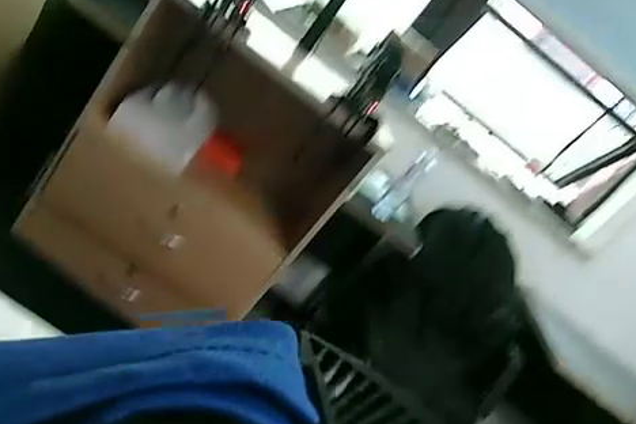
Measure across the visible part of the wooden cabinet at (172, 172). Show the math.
True size ≈ 67.1 cm
Edge pixels: (86, 106), (290, 262)
Apparent size = √((290 − 86)² + (262 − 106)²) = 257 px
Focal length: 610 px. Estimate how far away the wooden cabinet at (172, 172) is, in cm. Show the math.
Distance = focal length × true size / apparent size = 610 × 67.1 / 257 = 159.3 cm
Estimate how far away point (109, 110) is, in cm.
170.9
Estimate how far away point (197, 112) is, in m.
1.756
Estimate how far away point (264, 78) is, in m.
1.791
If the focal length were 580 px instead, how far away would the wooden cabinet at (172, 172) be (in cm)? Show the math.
Distance = focal length × true size / apparent size = 580 × 67.1 / 257 = 151.4 cm
